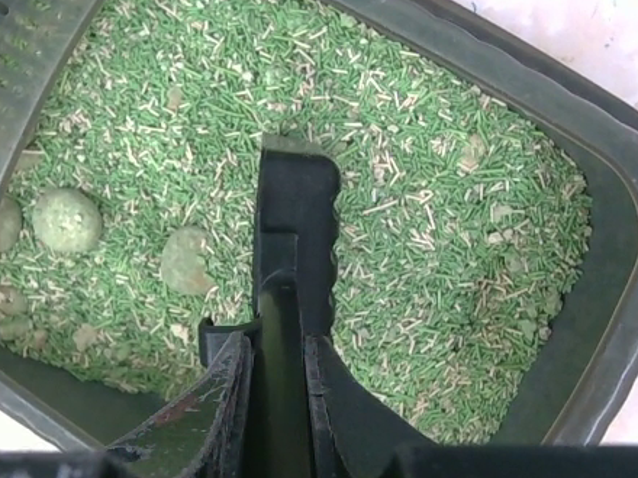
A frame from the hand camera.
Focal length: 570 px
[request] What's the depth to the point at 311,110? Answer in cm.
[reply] I'd estimate 28 cm.
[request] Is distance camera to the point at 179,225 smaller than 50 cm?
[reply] Yes.
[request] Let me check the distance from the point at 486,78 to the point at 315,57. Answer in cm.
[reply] Approximately 10 cm.
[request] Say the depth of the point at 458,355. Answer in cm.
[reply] Approximately 29 cm.
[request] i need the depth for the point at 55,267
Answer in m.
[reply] About 0.31 m from the camera.
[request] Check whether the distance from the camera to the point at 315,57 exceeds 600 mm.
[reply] No.
